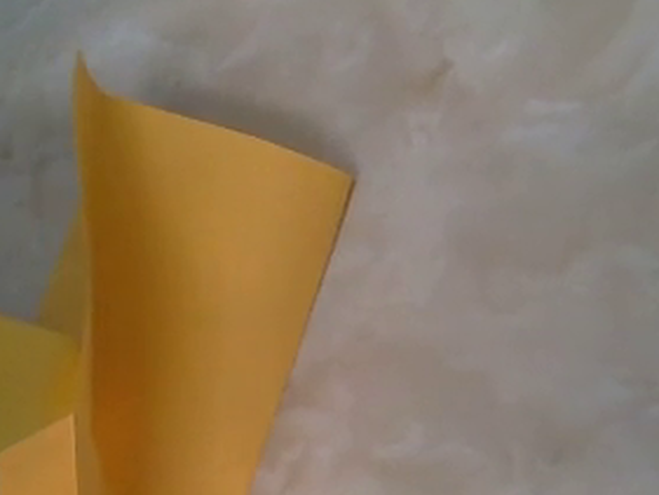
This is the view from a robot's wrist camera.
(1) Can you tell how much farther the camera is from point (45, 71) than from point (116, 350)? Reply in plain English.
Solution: Roughly 5.8 cm farther from the camera.
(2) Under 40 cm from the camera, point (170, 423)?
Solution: yes
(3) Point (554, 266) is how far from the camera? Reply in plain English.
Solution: Close to 19.6 cm.
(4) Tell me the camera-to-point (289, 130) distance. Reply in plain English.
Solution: Its depth is about 24.4 cm.
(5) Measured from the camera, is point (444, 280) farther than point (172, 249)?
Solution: no
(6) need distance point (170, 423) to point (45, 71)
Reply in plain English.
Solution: Looks like 13.0 cm.
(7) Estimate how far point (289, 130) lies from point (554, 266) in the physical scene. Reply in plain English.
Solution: Best guess: 8.3 cm.
